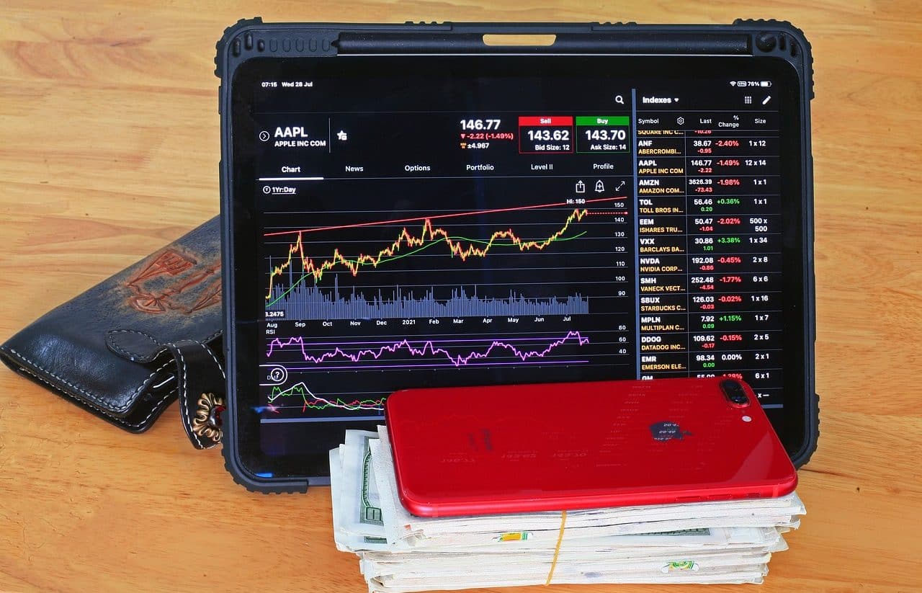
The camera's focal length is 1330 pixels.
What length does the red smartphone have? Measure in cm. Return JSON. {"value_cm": 15.6}
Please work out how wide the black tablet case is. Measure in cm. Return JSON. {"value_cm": 25.5}
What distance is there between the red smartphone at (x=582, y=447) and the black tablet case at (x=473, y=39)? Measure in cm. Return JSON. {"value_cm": 18.1}
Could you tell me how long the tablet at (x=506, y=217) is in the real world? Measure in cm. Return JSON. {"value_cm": 25.5}
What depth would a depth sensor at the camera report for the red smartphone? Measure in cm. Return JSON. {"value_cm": 53.7}
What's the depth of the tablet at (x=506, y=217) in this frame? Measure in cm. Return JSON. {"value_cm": 57.9}
